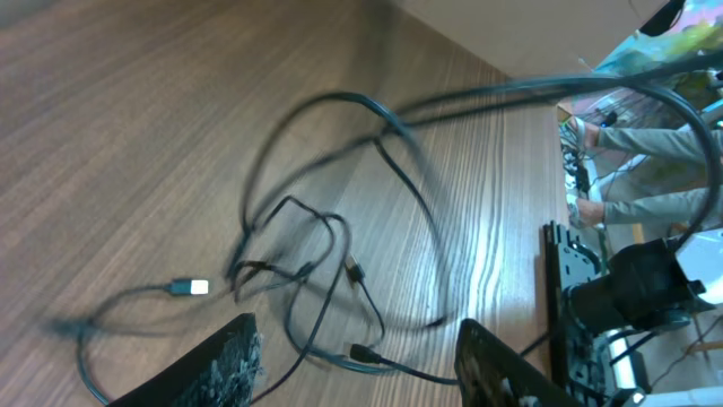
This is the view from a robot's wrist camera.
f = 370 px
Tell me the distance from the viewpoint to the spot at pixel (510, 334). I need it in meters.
0.451 m
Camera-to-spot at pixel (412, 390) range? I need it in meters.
0.366 m
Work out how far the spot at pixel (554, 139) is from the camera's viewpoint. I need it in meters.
0.754 m
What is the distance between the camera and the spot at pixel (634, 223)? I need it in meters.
1.569 m
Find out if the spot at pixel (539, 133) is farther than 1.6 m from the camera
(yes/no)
no
